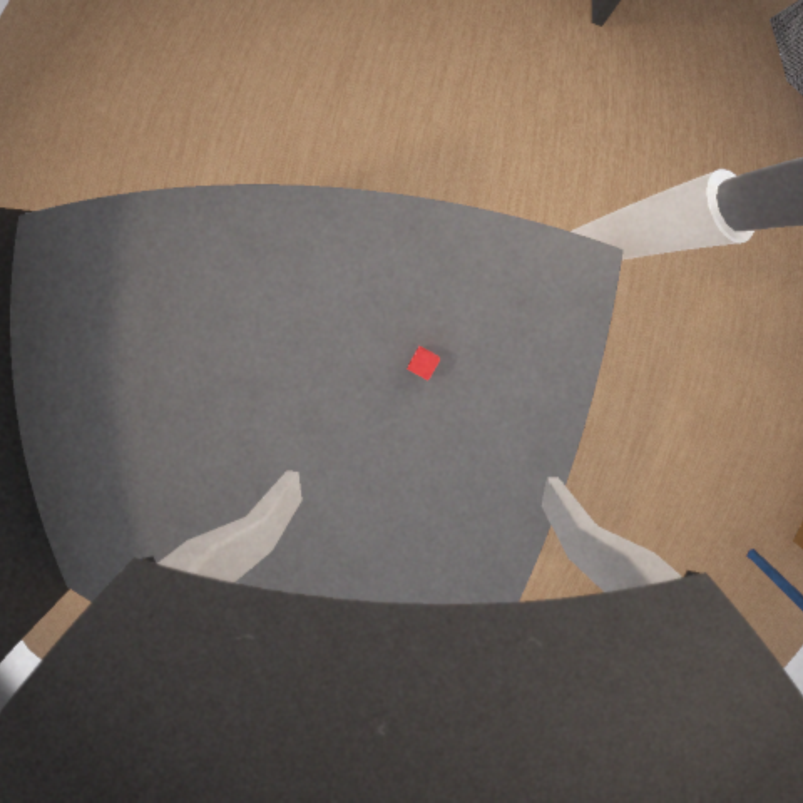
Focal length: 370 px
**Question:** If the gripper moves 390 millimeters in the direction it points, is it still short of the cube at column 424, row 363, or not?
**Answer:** no

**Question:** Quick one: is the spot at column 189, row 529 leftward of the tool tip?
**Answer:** yes

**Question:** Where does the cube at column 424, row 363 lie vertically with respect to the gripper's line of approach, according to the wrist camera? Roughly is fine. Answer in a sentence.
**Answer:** In the gripper frame, the cube at column 424, row 363's up/down displacement from the approach line is 7 millimeters up.

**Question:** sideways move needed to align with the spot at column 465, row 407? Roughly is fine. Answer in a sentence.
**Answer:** Relative to the jaws, the side-to-side position of the spot at column 465, row 407 is 40 millimeters to the right.

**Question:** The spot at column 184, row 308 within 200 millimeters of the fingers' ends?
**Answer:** no

